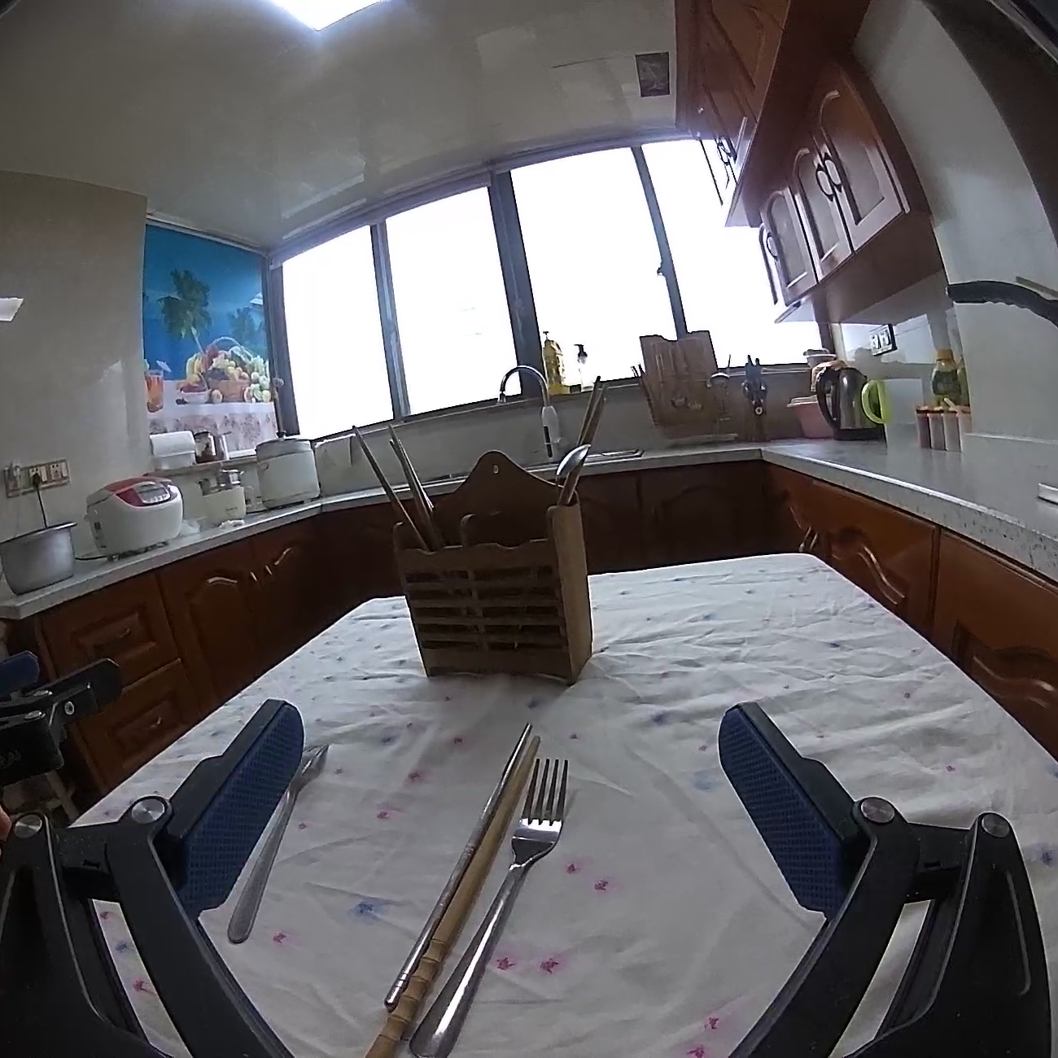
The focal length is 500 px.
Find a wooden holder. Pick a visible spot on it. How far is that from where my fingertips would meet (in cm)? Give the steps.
Where the fingertips would meet: pixel (510, 696), depth ≈ 12.9 cm
Wooden holder: pixel (499, 601), depth ≈ 39.2 cm
Ahead = object depth - fingertip depth = 39.2 - 12.9 = 26.3 cm
Right of the fingertips ≈ -0.6 cm
Down from the fingertips ≈ -0.3 cm
Straight-line distance = sqrt(ahead^2 + right^2 + down^2) = sqrt(26.3^2 + (-0.6)^2 + (-0.3)^2) = 26.3 cm
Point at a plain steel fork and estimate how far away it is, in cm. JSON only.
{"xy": [535, 835], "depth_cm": 22.3}
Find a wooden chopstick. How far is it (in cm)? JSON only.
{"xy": [490, 842], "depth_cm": 22.1}
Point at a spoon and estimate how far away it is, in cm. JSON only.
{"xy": [251, 905], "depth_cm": 18.1}
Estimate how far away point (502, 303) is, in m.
2.028
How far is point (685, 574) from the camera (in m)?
0.585
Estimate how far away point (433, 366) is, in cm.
219.5
